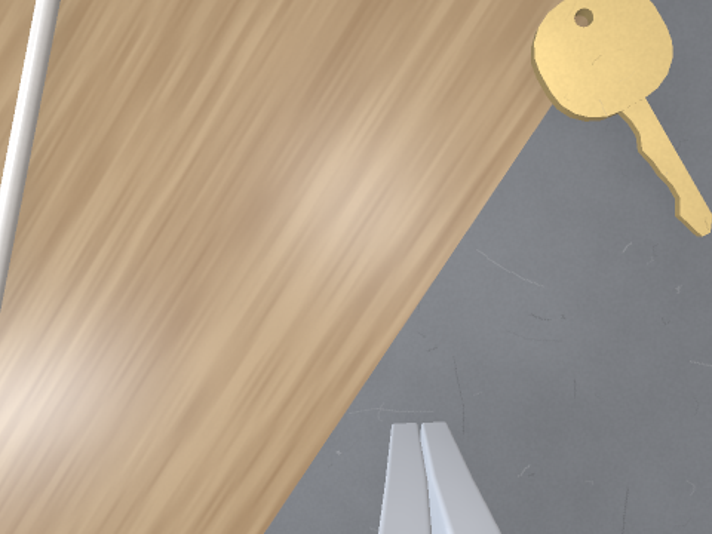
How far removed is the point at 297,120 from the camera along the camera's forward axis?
0.344 feet

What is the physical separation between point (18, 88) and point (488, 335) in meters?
0.131

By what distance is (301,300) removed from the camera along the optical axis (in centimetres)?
10.6

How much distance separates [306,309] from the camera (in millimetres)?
106

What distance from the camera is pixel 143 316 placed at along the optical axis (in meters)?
0.111

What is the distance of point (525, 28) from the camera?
0.319ft

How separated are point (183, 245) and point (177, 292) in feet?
0.039

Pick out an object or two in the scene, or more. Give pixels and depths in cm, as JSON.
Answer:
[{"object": "key", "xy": [616, 82], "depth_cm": 9.2}]

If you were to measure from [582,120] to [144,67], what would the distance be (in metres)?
0.104

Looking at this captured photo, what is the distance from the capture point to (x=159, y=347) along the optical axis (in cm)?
11.1

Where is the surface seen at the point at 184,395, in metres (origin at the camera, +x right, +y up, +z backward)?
(-0.042, -0.032, -0.111)

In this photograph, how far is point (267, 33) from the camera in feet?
0.345

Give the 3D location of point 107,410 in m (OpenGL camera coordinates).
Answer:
(-0.063, -0.036, -0.113)

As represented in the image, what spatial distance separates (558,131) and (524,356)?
52 mm

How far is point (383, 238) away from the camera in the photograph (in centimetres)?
10.3
